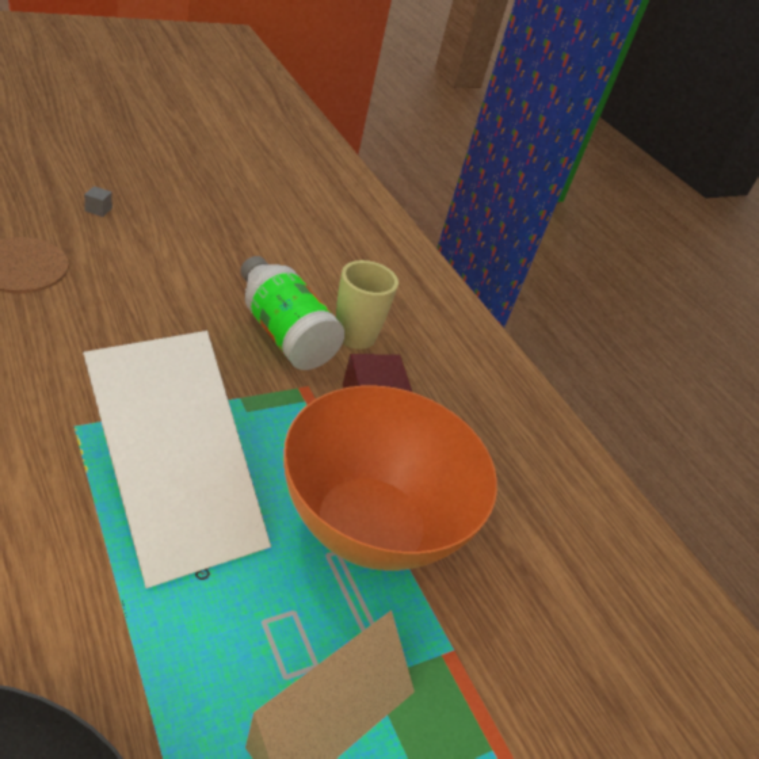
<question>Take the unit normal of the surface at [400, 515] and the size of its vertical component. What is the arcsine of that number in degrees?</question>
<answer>90</answer>
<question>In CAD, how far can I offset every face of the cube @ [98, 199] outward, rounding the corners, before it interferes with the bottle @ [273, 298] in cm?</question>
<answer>19.4</answer>
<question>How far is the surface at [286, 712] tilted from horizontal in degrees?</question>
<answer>51</answer>
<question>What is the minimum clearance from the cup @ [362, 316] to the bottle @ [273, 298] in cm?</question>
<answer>1.4</answer>
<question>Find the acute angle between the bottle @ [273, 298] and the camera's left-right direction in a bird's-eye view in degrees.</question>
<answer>55</answer>
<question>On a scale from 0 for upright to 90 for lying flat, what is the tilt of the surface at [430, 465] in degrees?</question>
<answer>32</answer>
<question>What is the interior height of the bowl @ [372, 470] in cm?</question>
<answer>7.4</answer>
